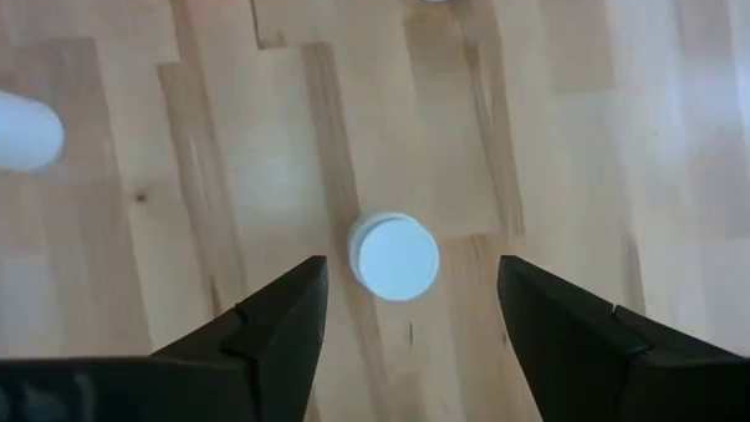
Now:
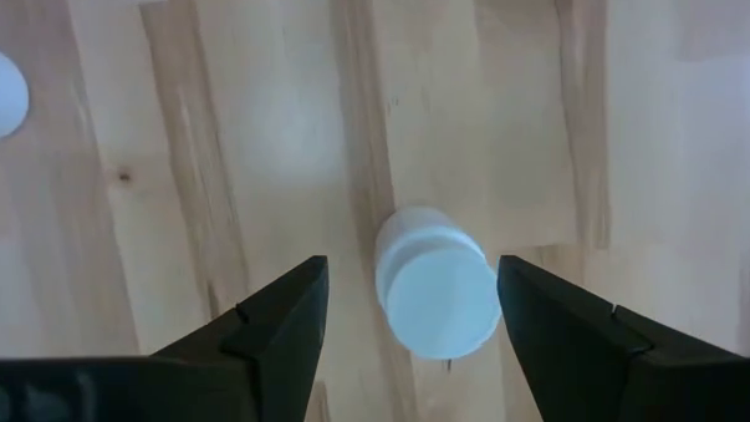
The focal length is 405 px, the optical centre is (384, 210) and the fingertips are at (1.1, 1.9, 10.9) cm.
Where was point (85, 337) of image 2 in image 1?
[102, 328]
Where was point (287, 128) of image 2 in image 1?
[275, 157]
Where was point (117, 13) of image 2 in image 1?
[139, 71]
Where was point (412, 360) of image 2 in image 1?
[381, 336]
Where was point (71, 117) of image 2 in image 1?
[98, 151]
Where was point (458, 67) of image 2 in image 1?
[402, 109]
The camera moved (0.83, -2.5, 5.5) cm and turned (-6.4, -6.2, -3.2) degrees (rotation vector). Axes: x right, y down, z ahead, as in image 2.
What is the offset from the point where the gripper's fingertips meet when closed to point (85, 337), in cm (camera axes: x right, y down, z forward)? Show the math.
Same point in image 1: (102, 328)
Lens distortion: small
Without the rotation = (102, 328) rotated by (6.4, 6.2, 3.2) degrees = (164, 261)
Disparity in x = 164 - 85 = 79 px
Pixels from centre = 164 - 384 = -220 px
Depth = (focal length * move right - pixels from centre * move ahead) / disparity = (405 * 0.83 - (-220) * 5.5) / 79 = (336.15 - (-1210)) / 79 = 1546.15 / 79 = 19.6 cm
Right of the camera ≈ -14.7 cm
Down from the camera ≈ 6.3 cm
From the fingertips = (right, down, depth) - fingertips = (-14.7, 6.3, 19.6) - (1.1, 1.9, 10.9) = (-15.8, 4.4, 8.7) cm
Between the fingers? no
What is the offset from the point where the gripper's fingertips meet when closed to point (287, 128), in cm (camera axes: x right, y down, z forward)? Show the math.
Same point in image 1: (275, 157)
Lens distortion: small
Without the rotation = (275, 157) rotated by (6.4, 6.2, 3.2) degrees = (323, 107)
Disparity in x = 323 - 287 = 36 px
Pixels from centre = 323 - 384 = -61 px
Depth = (focal length * move right - pixels from centre * move ahead) / disparity = (405 * 0.83 - (-61) * 5.5) / 36 = (336.15 - (-335.5)) / 36 = 671.65 / 36 = 18.7 cm
Right of the camera = (x - centre x) * depth / focal length = (287 - 384) * 18.7 / 405 = -4.5 cm
Down from the camera = (y - centre y) * depth / focal length = (128 - 210) * 18.7 / 405 = -3.8 cm
From the fingertips = (right, down, depth) - fingertips = (-4.5, -3.8, 18.7) - (1.1, 1.9, 10.9) = (-5.6, -5.7, 7.8) cm
Between the fingers? no
